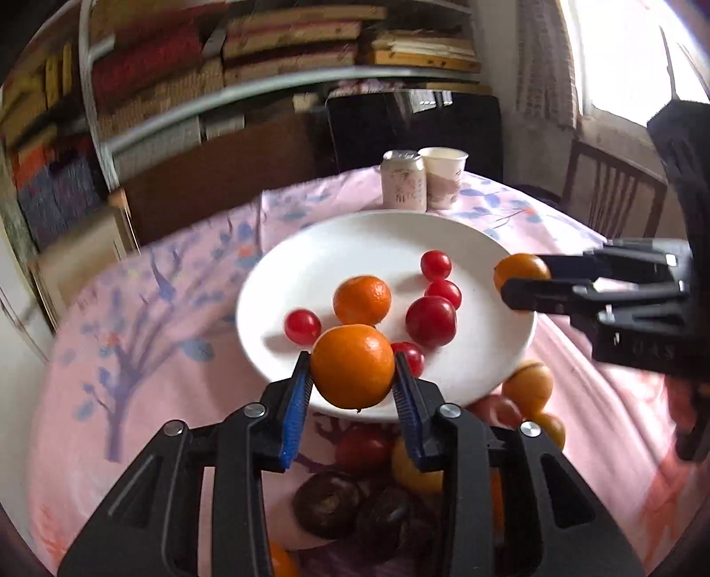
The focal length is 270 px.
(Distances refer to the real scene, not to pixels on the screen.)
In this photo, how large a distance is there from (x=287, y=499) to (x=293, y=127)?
3.651 ft

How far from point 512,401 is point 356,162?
1052mm

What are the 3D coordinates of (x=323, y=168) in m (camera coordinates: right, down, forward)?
(-0.115, -0.508, 1.036)

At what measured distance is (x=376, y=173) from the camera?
539 mm

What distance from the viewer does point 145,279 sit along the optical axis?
342mm

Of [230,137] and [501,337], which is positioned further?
[230,137]

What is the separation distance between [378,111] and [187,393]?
1.113 metres

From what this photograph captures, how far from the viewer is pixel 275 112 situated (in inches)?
36.93

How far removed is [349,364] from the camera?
0.327 ft

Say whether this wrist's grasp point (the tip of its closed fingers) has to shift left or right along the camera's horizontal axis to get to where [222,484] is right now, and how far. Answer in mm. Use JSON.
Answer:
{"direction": "left", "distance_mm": 29}

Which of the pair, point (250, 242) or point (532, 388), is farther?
point (250, 242)

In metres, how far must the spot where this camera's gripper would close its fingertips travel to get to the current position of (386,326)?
0.098

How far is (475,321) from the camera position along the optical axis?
0.702 feet

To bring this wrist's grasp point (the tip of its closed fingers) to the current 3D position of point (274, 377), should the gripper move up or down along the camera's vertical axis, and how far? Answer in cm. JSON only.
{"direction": "down", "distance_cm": 1.9}

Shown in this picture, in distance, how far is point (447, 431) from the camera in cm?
6.9

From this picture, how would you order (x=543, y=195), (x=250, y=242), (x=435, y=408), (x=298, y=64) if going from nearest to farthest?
(x=435, y=408), (x=250, y=242), (x=298, y=64), (x=543, y=195)

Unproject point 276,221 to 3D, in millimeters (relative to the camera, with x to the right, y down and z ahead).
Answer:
(-119, -112, 411)

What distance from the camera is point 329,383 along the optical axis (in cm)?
10.1

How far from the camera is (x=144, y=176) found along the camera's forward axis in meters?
0.758

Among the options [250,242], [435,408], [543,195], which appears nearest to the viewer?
[435,408]

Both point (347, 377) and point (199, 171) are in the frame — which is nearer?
point (347, 377)

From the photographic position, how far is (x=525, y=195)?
375 mm

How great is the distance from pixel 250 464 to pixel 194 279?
341 mm

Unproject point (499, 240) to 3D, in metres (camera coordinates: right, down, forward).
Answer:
(0.187, -0.066, 0.304)

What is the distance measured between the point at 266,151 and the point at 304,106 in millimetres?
274

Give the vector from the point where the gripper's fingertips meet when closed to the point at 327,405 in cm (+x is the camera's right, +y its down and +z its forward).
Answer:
(-1.3, 2.8, 1.2)

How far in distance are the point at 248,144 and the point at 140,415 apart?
0.996 meters
